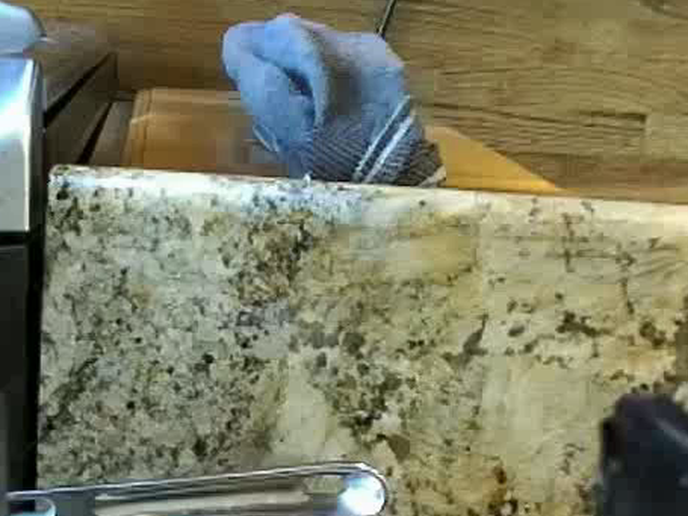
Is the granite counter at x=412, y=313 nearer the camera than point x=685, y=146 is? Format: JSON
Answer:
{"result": true}
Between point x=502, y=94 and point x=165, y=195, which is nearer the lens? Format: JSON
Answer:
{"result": "point x=165, y=195"}
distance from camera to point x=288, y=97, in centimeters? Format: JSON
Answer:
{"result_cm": 75.6}
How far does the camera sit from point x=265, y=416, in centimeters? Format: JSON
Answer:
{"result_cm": 62.2}
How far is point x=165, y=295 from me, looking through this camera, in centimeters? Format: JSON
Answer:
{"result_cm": 59.4}
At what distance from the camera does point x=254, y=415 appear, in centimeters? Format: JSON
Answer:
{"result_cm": 62.1}
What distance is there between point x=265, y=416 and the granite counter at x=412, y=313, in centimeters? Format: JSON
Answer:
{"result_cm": 9.8}
